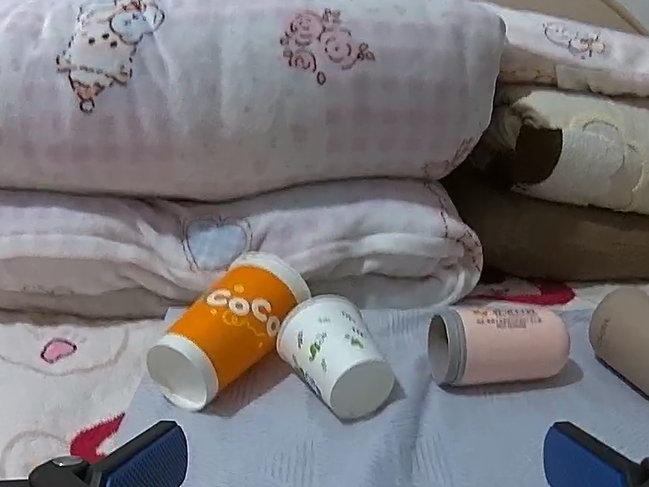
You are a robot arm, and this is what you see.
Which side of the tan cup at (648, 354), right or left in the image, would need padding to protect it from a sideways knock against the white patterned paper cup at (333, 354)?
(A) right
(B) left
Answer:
B
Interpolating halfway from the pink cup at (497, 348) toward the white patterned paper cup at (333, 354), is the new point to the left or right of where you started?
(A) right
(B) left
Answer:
B
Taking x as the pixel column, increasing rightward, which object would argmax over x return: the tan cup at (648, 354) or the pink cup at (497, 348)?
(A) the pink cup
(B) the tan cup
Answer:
B
